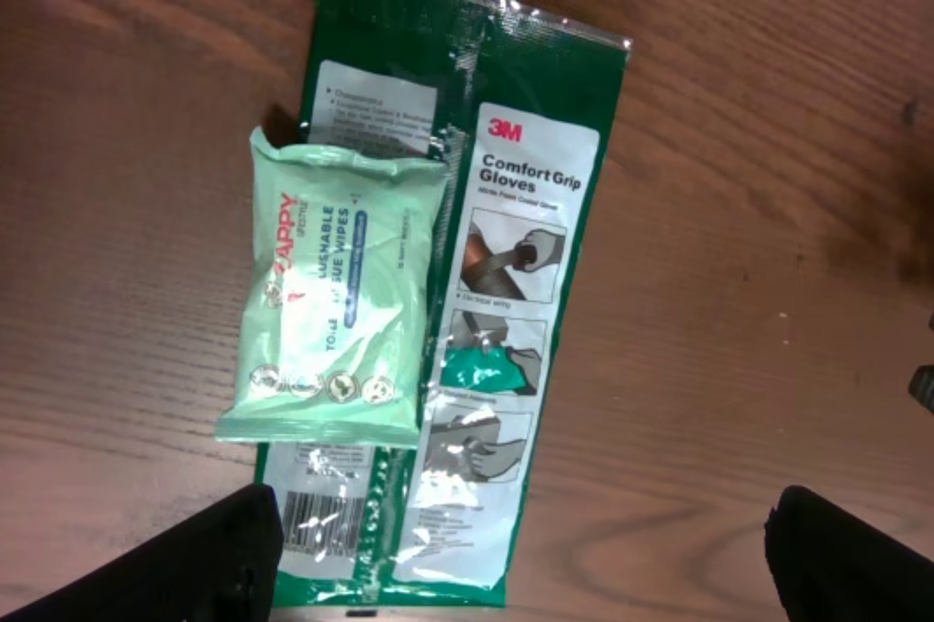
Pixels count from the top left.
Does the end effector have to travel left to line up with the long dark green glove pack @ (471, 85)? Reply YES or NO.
YES
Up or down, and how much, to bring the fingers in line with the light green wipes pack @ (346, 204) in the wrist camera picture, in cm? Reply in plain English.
Move 1.3 cm up.
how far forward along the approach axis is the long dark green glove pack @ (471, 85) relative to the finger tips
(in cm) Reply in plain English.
Estimated 19.9 cm.
